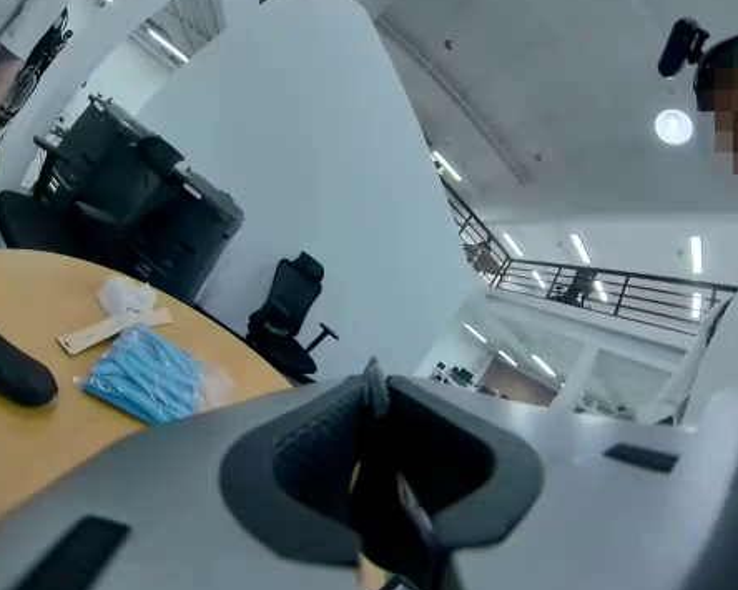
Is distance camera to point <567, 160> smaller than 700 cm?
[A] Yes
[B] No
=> A
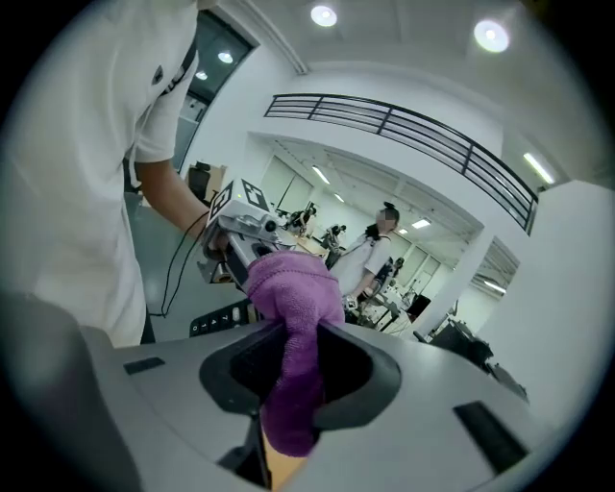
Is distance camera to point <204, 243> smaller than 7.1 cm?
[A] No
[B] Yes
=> A
